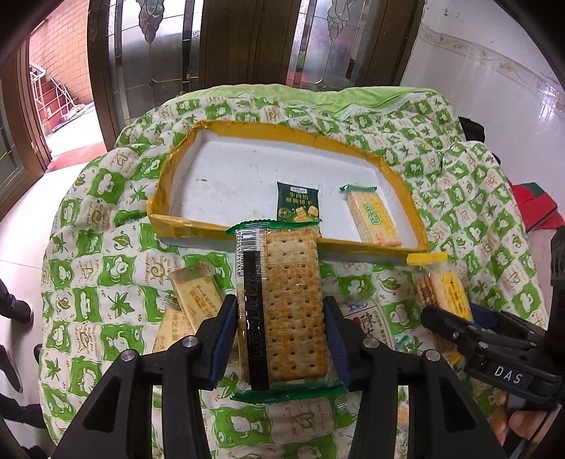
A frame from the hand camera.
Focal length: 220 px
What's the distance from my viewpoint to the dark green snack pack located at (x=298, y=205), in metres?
0.244 m

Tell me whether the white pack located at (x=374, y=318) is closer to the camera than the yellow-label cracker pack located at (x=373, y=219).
Yes

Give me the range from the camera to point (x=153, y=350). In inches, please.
5.4 in

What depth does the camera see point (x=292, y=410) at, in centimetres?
13.1 cm

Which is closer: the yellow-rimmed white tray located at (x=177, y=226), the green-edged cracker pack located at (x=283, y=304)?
The green-edged cracker pack

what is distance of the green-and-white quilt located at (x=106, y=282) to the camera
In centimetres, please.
15.5 cm

